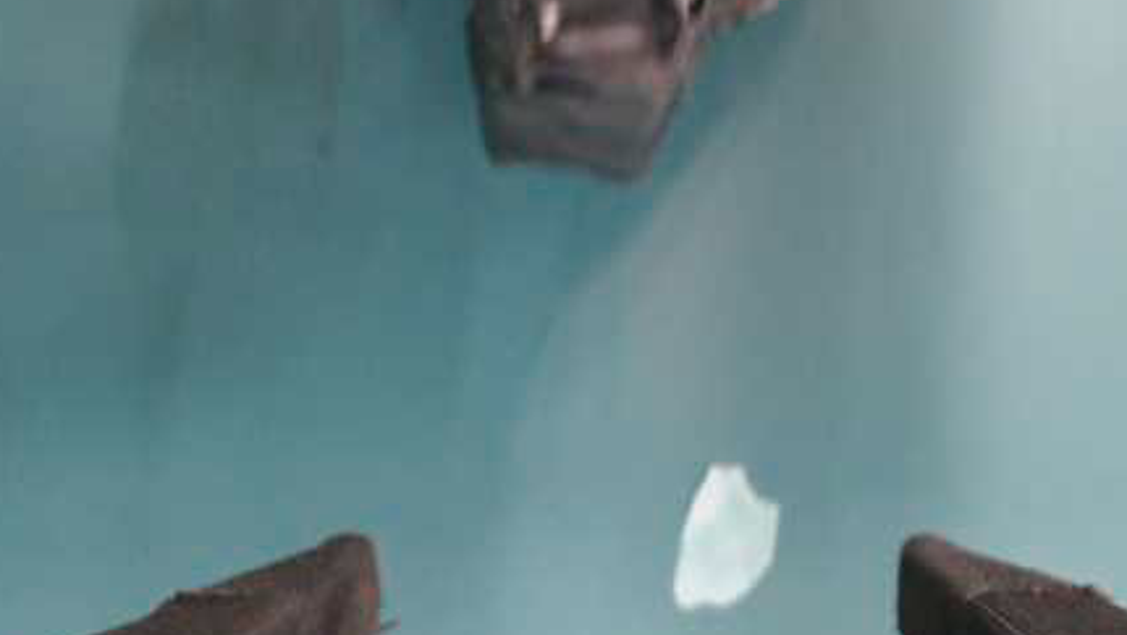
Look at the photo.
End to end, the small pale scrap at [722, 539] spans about 0.02 metres.
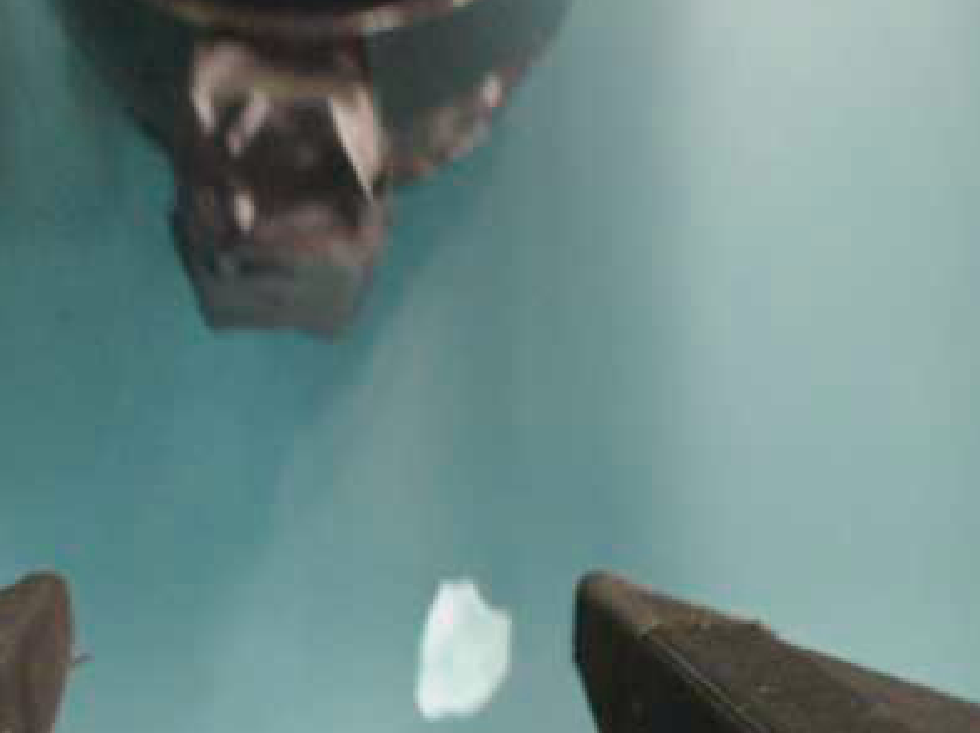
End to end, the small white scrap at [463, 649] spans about 0.02 metres.
